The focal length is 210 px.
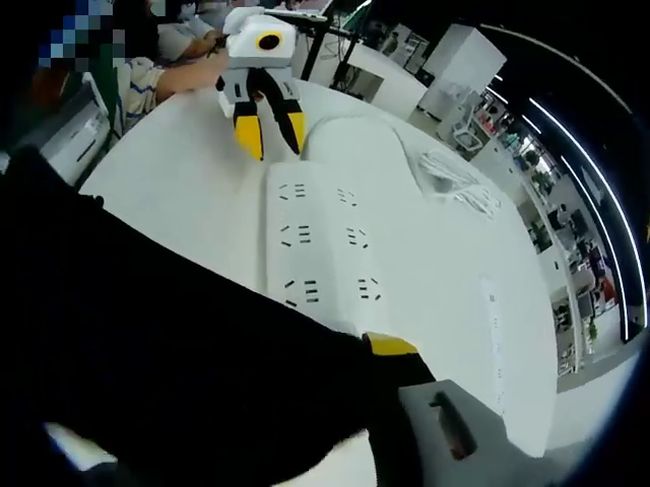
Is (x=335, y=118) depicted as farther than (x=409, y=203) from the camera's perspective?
Yes

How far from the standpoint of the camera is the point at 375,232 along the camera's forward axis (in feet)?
0.77

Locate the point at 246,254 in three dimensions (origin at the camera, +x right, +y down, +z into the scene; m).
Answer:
(-0.065, 0.009, 0.175)

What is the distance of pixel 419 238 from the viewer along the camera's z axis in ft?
0.85

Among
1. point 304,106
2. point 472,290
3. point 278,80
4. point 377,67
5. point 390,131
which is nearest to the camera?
point 278,80

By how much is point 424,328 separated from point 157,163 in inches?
13.58

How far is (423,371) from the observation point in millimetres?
73

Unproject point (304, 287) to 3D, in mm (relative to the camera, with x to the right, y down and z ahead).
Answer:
(-13, 31, 147)

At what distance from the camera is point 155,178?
17.3 cm

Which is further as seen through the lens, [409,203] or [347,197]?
[409,203]

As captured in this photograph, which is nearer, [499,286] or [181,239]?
[181,239]

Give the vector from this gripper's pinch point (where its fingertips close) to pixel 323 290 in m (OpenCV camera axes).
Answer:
(-0.011, -0.023, 0.017)

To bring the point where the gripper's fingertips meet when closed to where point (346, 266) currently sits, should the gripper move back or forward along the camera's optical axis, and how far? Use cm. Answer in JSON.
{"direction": "forward", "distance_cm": 3.4}

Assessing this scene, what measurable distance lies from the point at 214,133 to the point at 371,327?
0.935ft

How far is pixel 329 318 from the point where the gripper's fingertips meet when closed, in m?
0.01

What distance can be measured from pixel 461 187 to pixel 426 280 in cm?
21.9

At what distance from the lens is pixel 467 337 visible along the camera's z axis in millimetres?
209

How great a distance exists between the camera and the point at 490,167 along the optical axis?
1867 millimetres

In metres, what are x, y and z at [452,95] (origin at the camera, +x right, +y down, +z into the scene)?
(2.353, -2.680, 2.684)

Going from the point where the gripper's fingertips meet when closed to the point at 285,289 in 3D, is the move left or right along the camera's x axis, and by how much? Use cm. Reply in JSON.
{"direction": "left", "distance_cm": 3.7}

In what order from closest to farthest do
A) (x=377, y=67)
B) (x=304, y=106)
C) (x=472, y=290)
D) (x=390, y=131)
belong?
1. (x=472, y=290)
2. (x=304, y=106)
3. (x=390, y=131)
4. (x=377, y=67)

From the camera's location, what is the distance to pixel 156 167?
17.9cm

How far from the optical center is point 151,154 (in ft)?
0.60

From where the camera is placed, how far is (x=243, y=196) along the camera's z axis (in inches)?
7.93

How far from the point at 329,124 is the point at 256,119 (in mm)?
189

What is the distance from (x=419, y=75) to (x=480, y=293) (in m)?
4.49

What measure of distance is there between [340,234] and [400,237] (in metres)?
0.11
